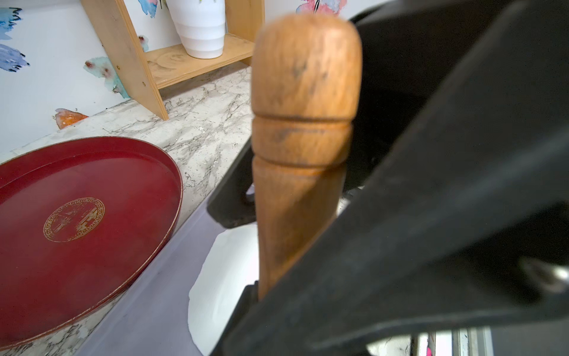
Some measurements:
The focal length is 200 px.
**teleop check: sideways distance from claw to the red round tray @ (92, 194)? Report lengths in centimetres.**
31 centimetres to the left

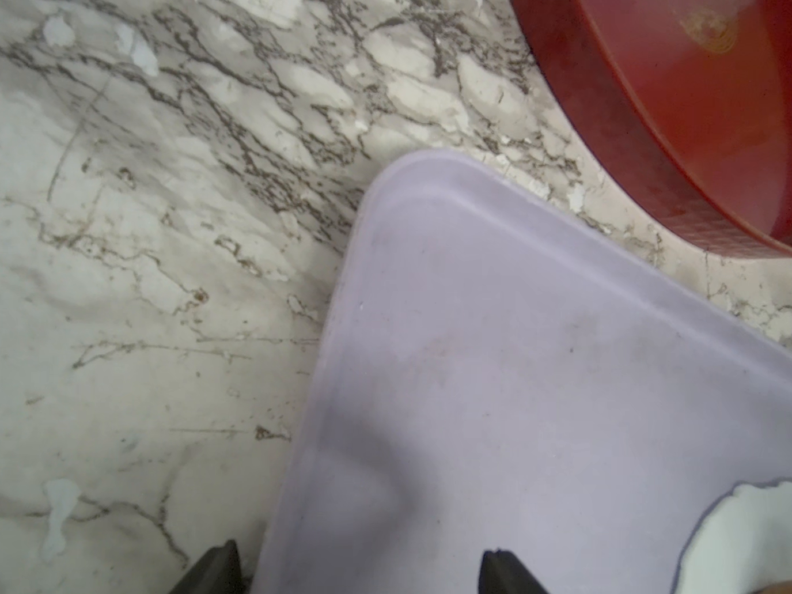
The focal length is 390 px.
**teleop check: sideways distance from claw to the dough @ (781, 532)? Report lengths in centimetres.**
19 centimetres to the right

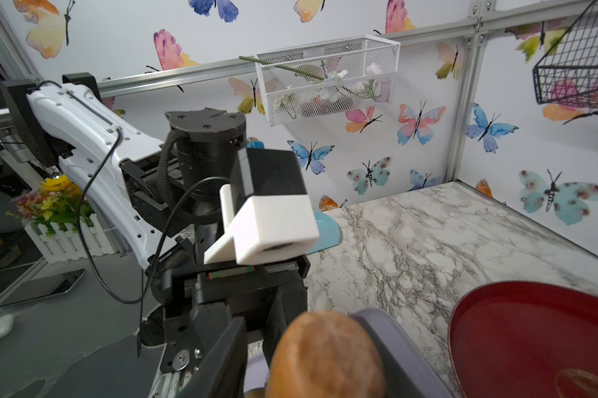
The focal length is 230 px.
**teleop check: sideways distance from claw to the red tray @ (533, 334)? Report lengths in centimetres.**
35 centimetres to the right

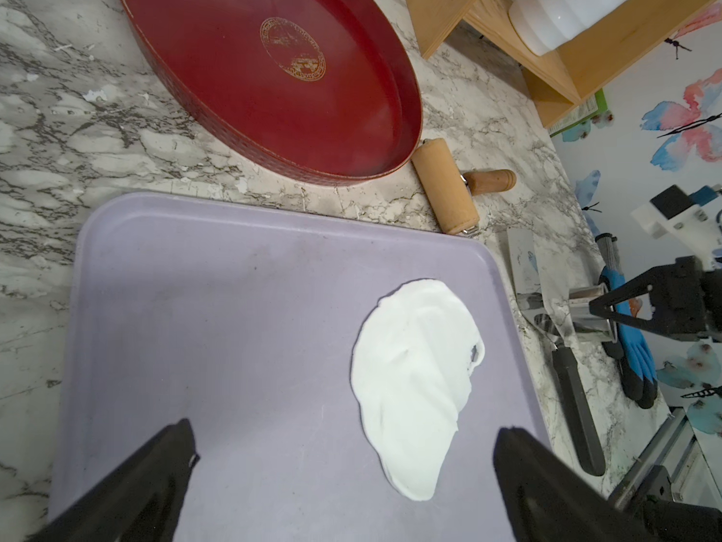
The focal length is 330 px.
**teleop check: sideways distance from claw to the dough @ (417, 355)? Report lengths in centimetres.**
6 centimetres to the right

